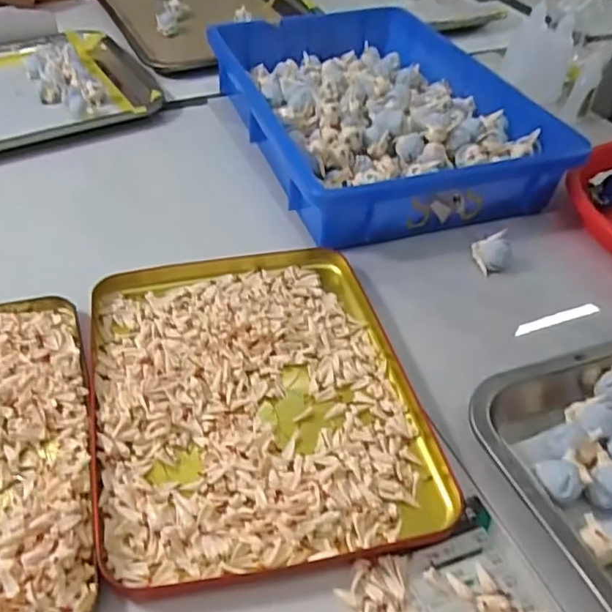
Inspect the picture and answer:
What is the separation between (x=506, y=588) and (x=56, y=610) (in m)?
0.229

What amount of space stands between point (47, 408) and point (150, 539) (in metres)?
0.111

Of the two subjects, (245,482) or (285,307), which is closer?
(245,482)

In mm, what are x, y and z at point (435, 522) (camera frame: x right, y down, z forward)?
(71, 121, 306)

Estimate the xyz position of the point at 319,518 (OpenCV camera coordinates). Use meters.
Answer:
(0.007, 0.116, 0.292)

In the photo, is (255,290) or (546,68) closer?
(255,290)

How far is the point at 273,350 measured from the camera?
1.275 feet

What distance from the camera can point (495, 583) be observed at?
0.286 m

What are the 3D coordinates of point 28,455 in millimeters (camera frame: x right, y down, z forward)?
(-168, 91, 311)

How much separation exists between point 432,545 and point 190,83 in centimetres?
60.8

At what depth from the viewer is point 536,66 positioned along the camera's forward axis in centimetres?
70.8

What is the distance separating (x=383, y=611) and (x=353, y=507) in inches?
2.14

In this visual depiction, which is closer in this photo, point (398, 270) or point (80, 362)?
point (80, 362)

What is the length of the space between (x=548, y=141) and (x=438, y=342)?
23.4 cm

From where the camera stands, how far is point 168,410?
0.335 meters

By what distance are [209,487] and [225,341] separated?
11.0cm

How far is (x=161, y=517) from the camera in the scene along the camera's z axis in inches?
11.26

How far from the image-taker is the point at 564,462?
12.47 inches

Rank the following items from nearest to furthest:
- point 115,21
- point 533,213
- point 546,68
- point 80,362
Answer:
1. point 80,362
2. point 533,213
3. point 546,68
4. point 115,21

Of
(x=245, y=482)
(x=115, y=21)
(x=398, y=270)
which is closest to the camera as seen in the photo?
(x=245, y=482)

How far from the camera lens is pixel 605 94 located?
665mm

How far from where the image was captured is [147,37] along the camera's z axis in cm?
78.9

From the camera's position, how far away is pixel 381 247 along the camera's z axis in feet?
1.612
